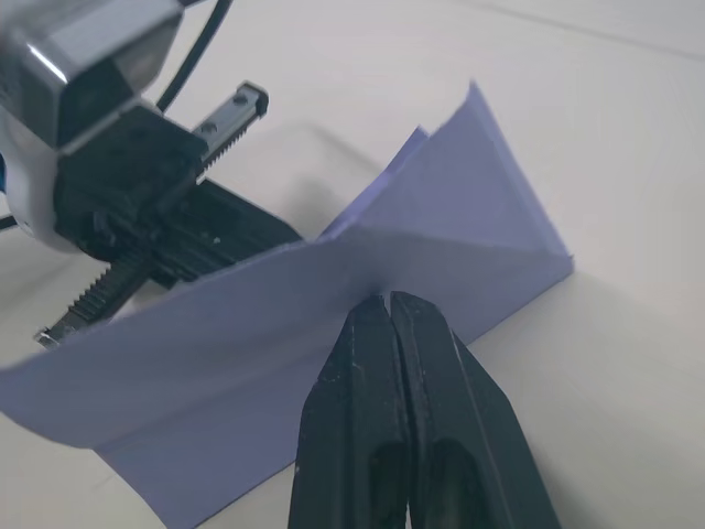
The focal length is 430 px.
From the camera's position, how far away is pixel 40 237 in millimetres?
138

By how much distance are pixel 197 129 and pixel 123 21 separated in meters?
0.05

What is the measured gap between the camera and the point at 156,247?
13.9 centimetres

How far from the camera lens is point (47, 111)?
0.321 ft

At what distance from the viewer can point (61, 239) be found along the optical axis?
0.470 ft

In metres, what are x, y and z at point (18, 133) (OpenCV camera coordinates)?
(-0.086, -0.033, 0.110)

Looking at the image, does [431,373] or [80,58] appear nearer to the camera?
[431,373]

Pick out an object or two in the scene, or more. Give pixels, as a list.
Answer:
- sheet (463,198)

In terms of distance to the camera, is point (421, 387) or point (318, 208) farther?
point (318, 208)

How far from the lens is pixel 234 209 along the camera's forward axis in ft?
0.49

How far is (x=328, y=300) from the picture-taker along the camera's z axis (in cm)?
8.9

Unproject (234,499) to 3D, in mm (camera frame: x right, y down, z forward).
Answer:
(-33, 66, 119)

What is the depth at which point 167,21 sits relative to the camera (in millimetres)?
110

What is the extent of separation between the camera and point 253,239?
0.15m

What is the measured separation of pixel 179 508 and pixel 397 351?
0.08 meters

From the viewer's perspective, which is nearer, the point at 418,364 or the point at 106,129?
the point at 418,364

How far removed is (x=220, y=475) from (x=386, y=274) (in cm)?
7.4
